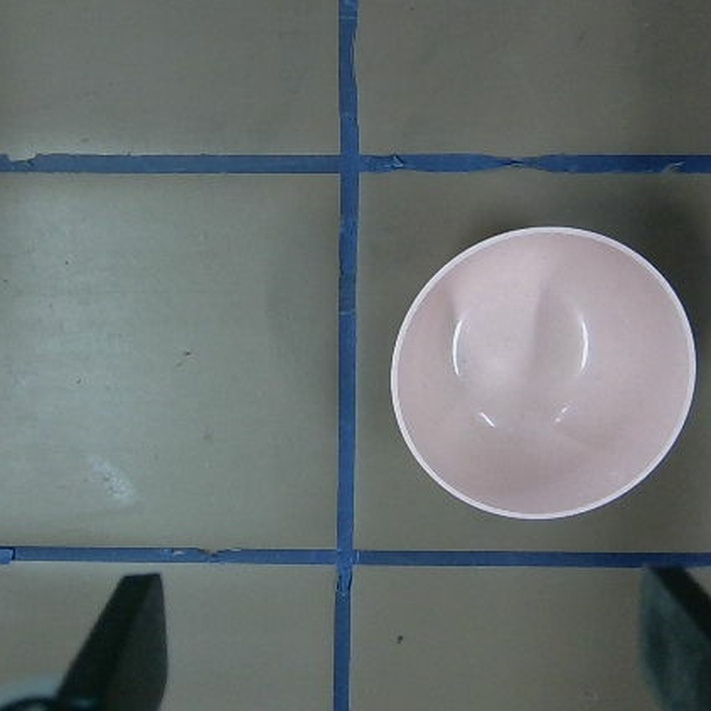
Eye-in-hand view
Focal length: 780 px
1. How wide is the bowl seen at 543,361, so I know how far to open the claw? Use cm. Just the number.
15
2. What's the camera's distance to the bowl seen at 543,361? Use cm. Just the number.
45
